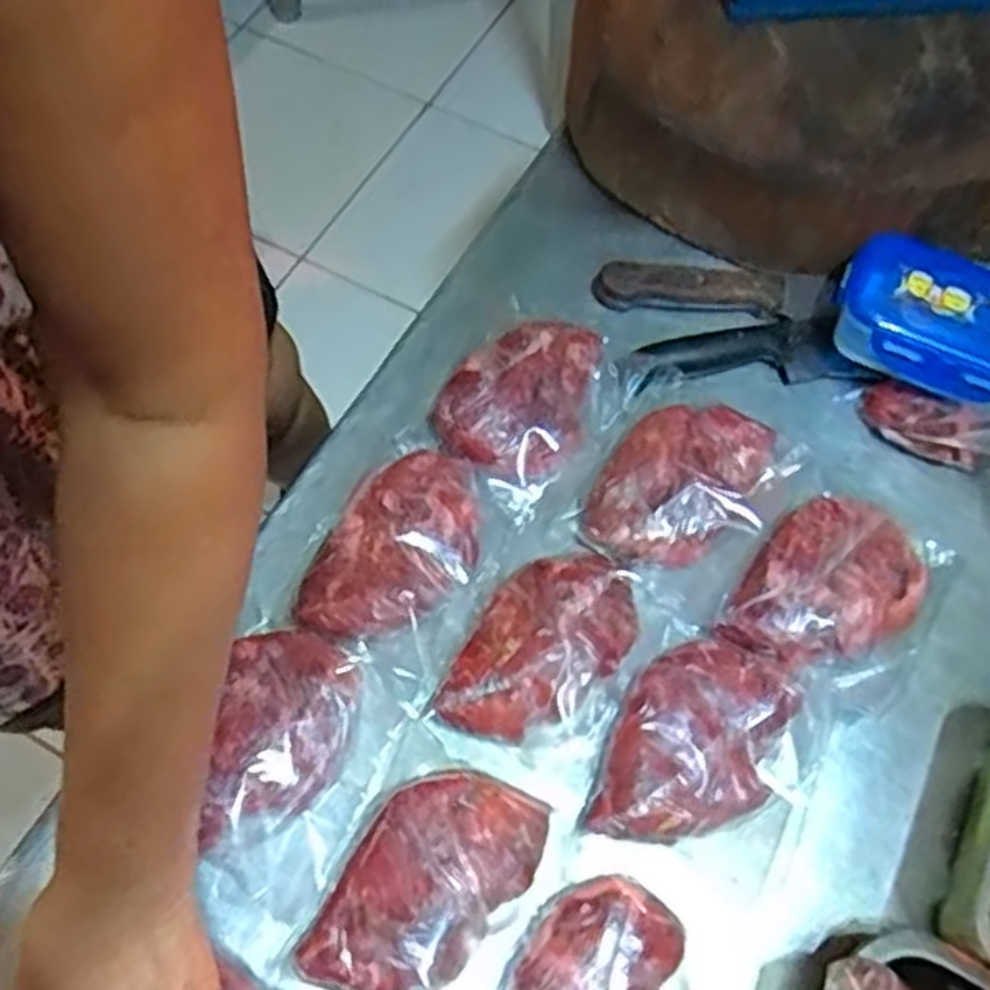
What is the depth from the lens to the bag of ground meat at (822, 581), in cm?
58.8
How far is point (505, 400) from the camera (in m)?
0.62
